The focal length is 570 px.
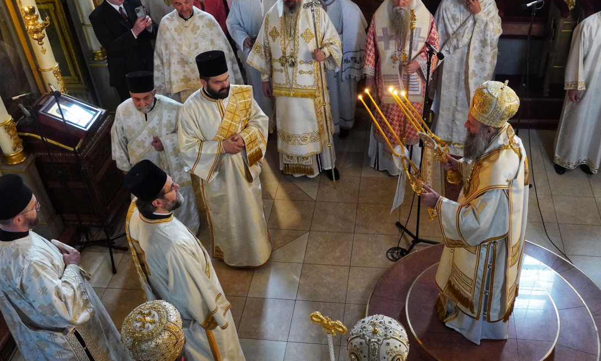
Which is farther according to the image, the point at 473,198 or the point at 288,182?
the point at 288,182

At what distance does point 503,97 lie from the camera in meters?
3.38

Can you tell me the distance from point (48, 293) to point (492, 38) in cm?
508

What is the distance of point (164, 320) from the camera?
2.62 meters

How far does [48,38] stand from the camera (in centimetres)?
663

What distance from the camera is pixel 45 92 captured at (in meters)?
6.23

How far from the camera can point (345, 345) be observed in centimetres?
465

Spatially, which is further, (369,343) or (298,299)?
(298,299)

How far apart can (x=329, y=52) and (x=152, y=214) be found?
3.16m

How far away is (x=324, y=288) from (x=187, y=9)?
319cm

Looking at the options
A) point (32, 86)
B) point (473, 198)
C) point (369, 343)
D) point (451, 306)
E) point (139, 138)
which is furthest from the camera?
point (32, 86)

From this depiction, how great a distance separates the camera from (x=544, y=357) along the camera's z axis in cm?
417

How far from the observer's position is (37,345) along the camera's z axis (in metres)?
3.78

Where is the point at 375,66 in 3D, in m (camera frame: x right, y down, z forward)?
(0.84, -1.27, 6.39)

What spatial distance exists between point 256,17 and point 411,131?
7.50 feet

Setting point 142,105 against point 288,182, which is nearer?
point 142,105

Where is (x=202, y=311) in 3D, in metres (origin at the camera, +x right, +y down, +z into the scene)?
(-0.64, 0.85, 3.75)

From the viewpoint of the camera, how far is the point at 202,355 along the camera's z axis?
4023 mm

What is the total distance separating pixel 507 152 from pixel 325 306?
7.52ft

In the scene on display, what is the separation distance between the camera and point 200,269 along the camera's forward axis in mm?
3644

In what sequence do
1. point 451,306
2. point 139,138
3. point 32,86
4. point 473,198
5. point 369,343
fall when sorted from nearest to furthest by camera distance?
point 369,343 → point 473,198 → point 451,306 → point 139,138 → point 32,86

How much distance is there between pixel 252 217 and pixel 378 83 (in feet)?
7.41

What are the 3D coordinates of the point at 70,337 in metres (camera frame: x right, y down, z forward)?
(-1.50, 1.03, 3.76)
